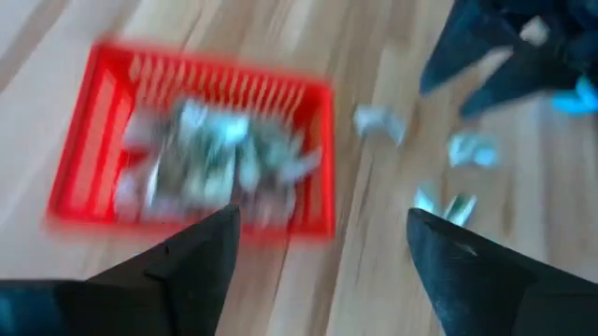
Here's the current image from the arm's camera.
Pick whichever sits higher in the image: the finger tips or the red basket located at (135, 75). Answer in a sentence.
In the image, the red basket located at (135, 75) appears higher than the finger tips.
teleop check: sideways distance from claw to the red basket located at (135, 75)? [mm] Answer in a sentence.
The side-to-side move that centers the gripper on the red basket is 118 millimetres to the left.
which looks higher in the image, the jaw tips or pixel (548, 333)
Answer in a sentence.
In the image, the jaw tips appear higher than pixel (548, 333).
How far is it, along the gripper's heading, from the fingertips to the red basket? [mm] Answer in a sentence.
Counting only the direction the gripper points, the red basket is ahead of the jaw tips by 109 millimetres.
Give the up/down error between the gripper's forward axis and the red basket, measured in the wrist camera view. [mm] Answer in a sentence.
The vertical component of the red basket's offset from the gripper axis, in the wrist image, is 48 millimetres up.
